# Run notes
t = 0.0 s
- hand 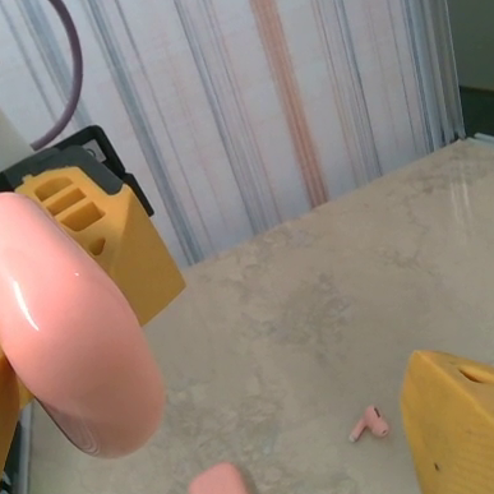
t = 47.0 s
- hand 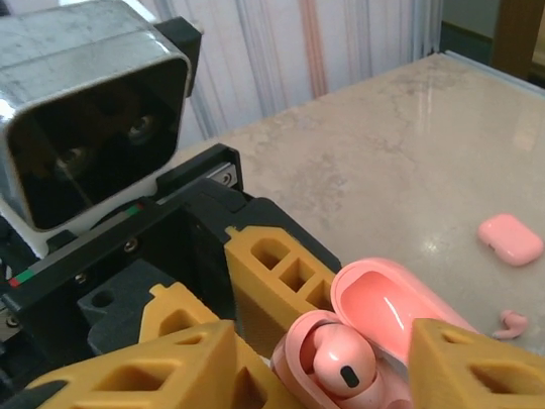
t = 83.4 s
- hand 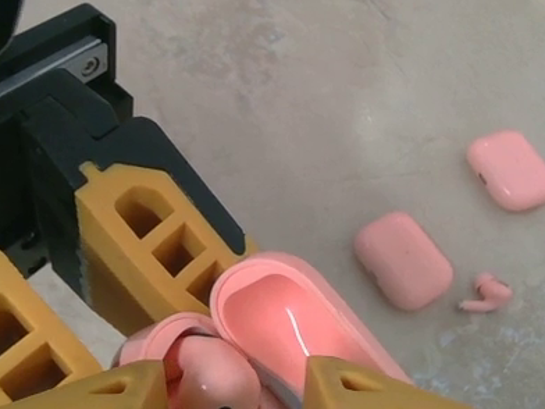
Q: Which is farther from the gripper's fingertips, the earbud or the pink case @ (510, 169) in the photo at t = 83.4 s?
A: The pink case.
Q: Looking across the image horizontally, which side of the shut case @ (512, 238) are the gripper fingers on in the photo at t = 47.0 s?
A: Left.
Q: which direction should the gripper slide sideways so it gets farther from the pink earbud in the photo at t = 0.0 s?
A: Left.
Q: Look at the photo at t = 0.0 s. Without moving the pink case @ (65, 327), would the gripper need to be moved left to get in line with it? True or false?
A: True.
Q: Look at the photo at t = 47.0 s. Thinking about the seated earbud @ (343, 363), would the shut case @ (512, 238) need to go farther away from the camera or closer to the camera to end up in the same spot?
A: Closer.
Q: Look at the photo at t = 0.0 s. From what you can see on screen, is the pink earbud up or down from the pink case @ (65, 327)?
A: Down.
